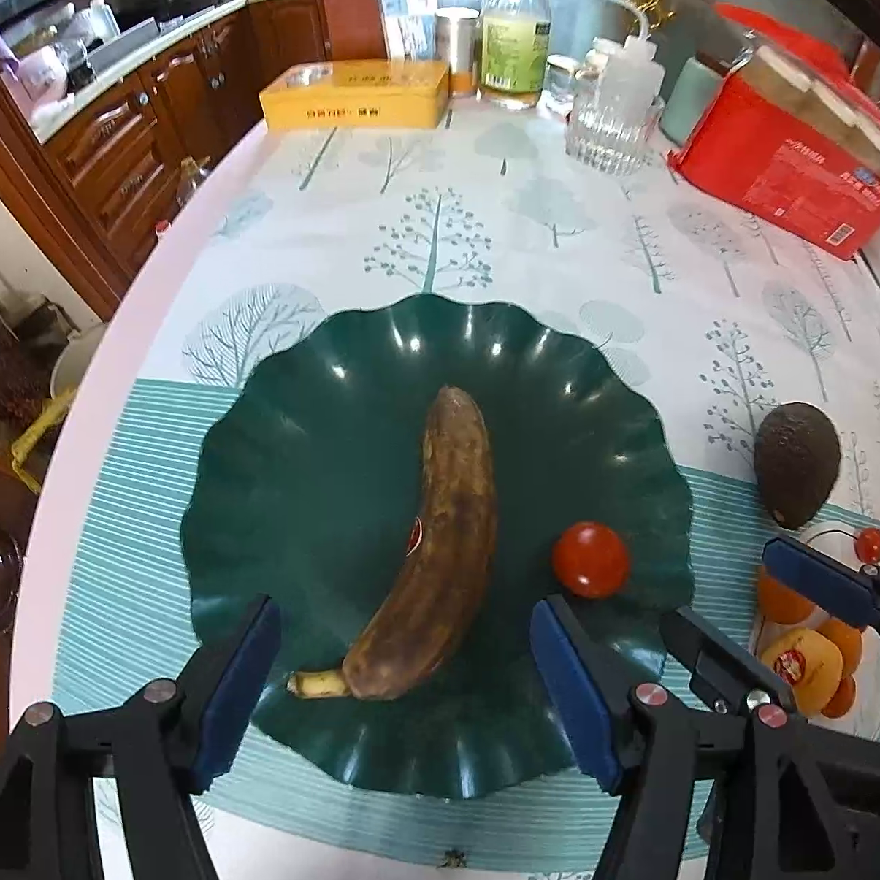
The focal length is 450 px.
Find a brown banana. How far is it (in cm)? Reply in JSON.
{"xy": [440, 548], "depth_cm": 17.2}
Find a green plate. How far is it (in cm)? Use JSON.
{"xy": [286, 461], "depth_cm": 21.9}
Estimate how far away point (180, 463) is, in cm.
23.4
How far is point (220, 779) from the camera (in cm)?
18.1
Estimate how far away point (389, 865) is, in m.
0.164
